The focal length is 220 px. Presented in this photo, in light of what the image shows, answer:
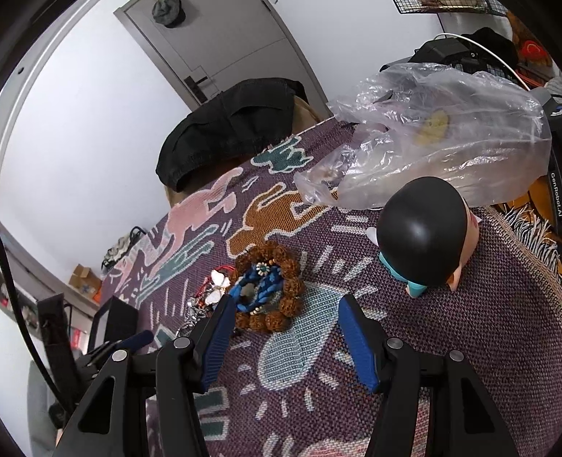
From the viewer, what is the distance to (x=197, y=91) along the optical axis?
4.155 feet

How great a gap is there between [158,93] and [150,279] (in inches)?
57.45

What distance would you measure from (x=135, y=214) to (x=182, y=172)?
1497mm

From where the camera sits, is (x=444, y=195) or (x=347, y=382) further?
(x=347, y=382)

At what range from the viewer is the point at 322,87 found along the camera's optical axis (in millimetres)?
1416

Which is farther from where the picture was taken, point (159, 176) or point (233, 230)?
point (159, 176)

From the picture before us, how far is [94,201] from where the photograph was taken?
4.794 ft

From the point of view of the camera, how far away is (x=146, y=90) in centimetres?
114.2

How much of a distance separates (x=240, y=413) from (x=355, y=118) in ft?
1.076

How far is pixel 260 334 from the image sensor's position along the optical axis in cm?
19.3

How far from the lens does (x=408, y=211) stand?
0.345 feet

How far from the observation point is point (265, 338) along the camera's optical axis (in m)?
0.188

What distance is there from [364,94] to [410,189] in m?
0.202

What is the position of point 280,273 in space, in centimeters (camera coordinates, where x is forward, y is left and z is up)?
(20.3, 0.0, -4.1)

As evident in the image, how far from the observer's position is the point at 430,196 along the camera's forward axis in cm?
9.8

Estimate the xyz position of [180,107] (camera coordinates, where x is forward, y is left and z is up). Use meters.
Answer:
(1.305, 0.712, 0.872)

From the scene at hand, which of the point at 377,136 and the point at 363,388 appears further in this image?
the point at 377,136
